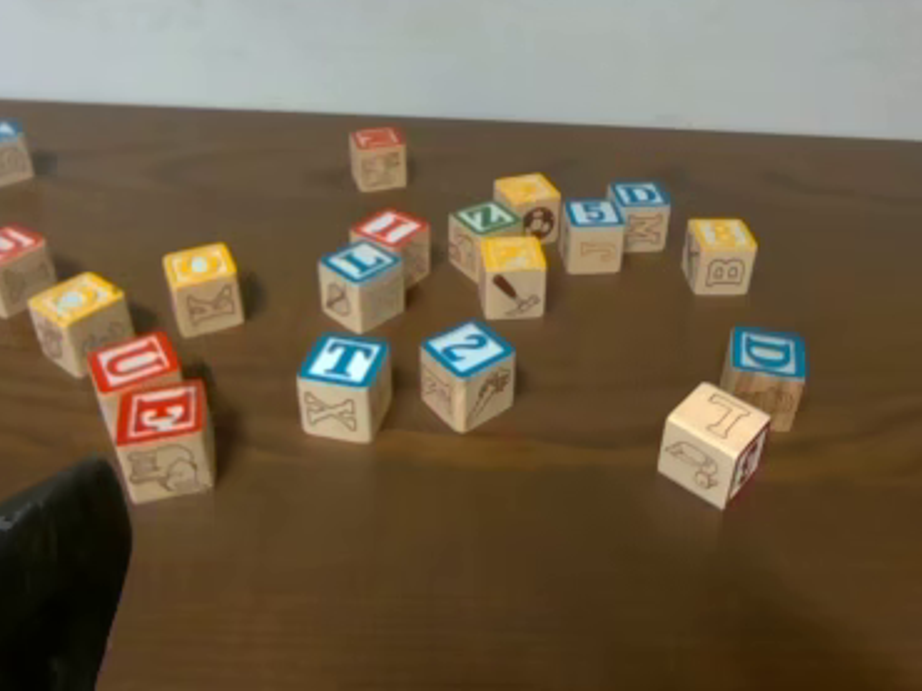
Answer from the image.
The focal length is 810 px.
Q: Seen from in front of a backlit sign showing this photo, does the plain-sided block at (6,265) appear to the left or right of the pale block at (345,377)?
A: left
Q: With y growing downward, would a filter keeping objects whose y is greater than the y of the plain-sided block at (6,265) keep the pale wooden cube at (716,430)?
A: yes
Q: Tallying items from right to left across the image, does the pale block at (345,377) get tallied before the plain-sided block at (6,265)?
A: yes
